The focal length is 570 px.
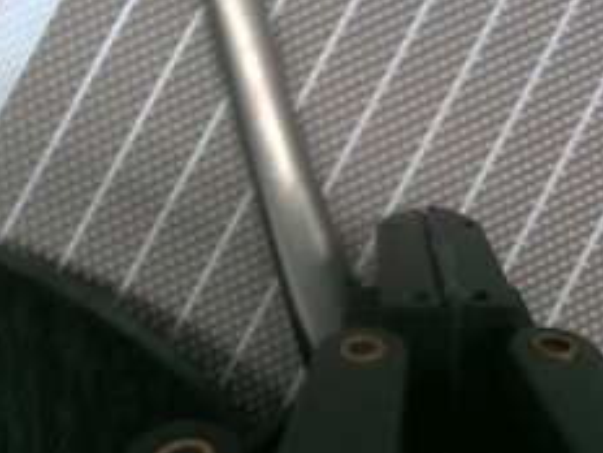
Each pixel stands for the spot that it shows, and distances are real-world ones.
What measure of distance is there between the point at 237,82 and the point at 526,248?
65mm

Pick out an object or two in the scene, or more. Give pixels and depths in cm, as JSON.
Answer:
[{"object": "shiny handle", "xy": [261, 134], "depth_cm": 11.0}]

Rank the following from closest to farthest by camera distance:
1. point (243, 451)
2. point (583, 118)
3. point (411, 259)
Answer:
point (243, 451) → point (411, 259) → point (583, 118)

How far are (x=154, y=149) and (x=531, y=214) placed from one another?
0.075 meters

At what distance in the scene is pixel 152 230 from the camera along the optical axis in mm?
114

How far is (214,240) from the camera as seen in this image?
0.370 ft

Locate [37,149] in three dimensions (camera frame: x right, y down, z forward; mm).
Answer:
(-51, -15, 116)

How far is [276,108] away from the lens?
0.361ft

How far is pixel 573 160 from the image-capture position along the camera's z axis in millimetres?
107

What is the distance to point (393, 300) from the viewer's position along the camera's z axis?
0.245ft

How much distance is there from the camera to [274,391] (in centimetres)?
11.2

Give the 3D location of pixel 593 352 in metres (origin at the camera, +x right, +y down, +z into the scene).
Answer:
(0.036, 0.016, 0.066)

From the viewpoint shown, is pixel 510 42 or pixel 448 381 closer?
pixel 448 381

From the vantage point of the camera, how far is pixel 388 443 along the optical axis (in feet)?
0.179

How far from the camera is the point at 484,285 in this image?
2.99 inches

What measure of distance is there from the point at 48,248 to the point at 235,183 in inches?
1.51

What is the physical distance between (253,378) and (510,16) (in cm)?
8.7

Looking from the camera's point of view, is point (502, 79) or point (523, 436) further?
point (502, 79)
